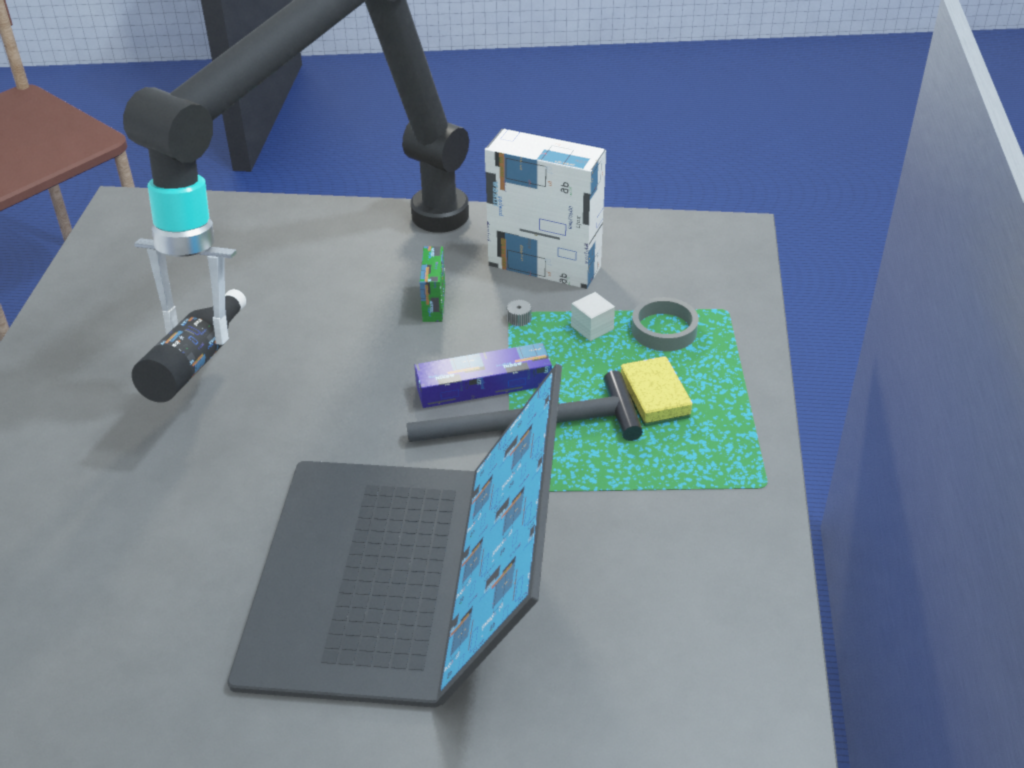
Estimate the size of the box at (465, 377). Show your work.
Actual size ≈ 18.1 cm
Opposite edges: (416, 386), (550, 363)
Size in pixels = √((550 - 416)² + (386 - 363)²) = 136 px
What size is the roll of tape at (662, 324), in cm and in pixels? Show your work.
Actual size ≈ 9.1 cm
Opposite edges: (632, 324), (697, 324)
Size in pixels = 697 - 632 = 65 px
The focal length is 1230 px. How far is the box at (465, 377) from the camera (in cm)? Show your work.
Depth = focal length · actual size / size in pixels = 1230 · 18.1 / 136 = 163.7 cm
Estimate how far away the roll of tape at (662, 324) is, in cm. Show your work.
Depth = focal length · actual size / size in pixels = 1230 · 9.1 / 65 = 172.2 cm
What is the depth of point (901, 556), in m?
1.78
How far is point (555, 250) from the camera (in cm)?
179.9
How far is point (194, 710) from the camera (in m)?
1.28
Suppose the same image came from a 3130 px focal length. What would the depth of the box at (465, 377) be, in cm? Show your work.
Depth = focal length · actual size / size in pixels = 3130 · 18.1 / 136 = 416.6 cm
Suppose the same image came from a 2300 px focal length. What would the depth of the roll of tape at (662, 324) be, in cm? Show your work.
Depth = focal length · actual size / size in pixels = 2300 · 9.1 / 65 = 322.0 cm
